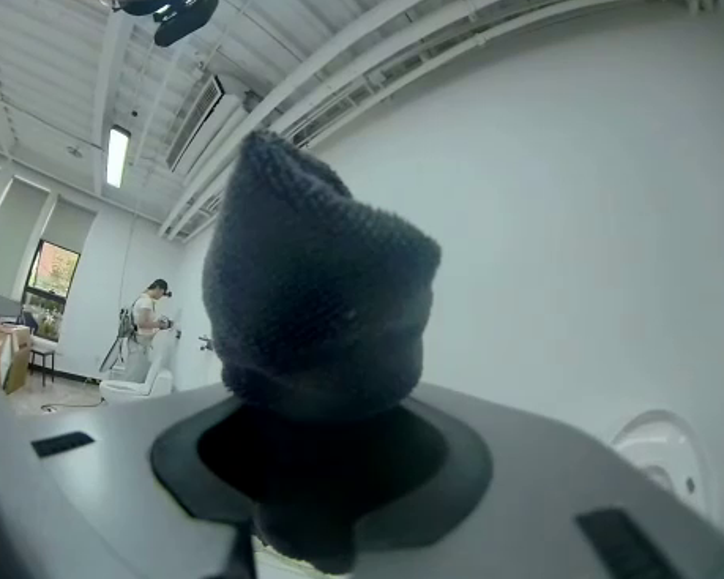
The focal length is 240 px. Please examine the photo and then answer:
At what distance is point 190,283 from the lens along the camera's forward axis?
2.544 meters

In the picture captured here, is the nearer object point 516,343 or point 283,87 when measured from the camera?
point 516,343

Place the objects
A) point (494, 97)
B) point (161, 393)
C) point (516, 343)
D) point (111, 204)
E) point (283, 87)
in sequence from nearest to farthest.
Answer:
point (516, 343) → point (494, 97) → point (283, 87) → point (161, 393) → point (111, 204)

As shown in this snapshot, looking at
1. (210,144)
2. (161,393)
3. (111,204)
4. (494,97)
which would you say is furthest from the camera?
(111,204)

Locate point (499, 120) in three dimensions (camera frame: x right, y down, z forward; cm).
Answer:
(59.0, -66.0, 78.2)

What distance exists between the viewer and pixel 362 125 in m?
1.264

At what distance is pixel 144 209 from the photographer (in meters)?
2.598

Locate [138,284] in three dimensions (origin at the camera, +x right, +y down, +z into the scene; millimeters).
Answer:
(-3301, 36, 2637)

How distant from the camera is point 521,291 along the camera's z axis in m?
0.670

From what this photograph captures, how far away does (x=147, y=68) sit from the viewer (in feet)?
2.782

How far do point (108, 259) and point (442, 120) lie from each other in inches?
169.08

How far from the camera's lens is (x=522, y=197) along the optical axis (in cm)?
70.5

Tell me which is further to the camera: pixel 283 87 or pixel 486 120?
pixel 283 87

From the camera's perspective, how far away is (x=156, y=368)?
193.7cm

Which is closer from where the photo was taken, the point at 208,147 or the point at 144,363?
the point at 208,147

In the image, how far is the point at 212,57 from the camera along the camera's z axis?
943mm

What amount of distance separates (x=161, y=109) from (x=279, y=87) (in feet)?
4.348

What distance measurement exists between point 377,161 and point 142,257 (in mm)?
3772

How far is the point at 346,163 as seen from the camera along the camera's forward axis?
1270 mm

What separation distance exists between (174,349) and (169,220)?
66.79 inches

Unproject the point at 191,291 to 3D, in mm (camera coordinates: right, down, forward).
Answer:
(-2043, 70, 2447)

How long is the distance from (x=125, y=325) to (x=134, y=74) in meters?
2.388

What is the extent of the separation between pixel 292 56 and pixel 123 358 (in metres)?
3.179
